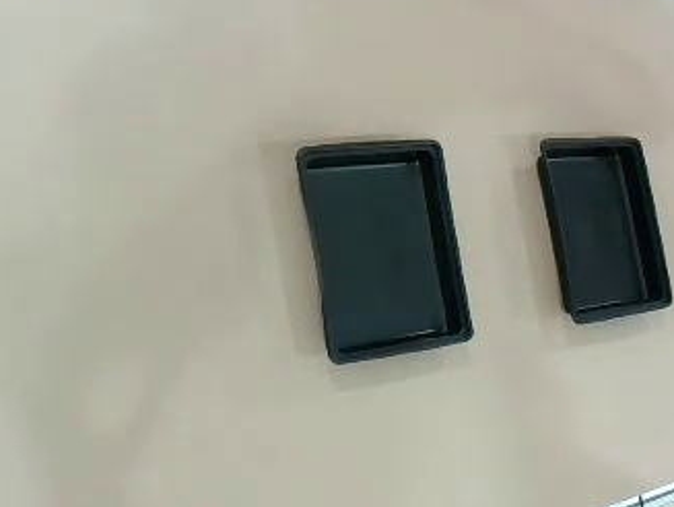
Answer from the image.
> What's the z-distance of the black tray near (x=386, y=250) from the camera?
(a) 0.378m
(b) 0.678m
(b) 0.678m
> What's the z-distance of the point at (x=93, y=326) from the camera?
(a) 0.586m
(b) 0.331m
(a) 0.586m
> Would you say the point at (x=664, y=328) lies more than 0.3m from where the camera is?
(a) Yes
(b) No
(a) Yes
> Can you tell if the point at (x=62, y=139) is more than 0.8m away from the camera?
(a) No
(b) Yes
(a) No
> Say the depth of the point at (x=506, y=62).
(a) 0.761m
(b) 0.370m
(a) 0.761m
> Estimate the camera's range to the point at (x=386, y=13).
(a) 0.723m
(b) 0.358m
(a) 0.723m
